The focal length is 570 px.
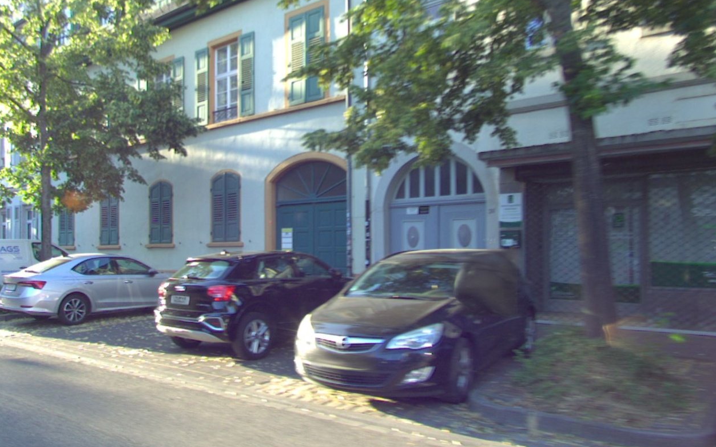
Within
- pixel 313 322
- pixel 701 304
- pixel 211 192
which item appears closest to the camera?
pixel 313 322

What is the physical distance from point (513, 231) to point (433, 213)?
1.99 meters

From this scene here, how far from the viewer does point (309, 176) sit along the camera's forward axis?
1745cm

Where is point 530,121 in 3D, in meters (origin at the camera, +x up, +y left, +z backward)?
(1.95, -3.34, -11.96)

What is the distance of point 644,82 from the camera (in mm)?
6406

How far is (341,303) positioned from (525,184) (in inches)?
265

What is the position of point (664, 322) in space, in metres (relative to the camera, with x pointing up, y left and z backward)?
(-0.99, -3.09, -6.33)

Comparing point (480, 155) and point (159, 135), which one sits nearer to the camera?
point (480, 155)

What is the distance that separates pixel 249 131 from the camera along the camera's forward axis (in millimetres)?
16275

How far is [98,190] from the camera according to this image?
14.8 meters

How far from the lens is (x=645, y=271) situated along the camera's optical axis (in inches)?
454

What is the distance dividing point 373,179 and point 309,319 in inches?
326

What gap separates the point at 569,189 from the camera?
12.3m

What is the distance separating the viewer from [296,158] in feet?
50.0

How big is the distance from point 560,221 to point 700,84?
322 centimetres

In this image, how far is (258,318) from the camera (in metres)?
7.78

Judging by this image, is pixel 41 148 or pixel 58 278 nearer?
pixel 58 278

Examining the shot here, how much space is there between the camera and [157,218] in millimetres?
18649

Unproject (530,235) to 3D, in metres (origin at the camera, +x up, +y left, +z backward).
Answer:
(-0.23, -3.34, -11.86)

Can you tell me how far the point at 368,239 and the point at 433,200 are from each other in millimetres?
1792

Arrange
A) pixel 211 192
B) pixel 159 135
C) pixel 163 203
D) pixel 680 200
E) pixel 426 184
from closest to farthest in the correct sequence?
pixel 680 200 < pixel 426 184 < pixel 159 135 < pixel 211 192 < pixel 163 203

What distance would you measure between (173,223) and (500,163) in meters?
11.3
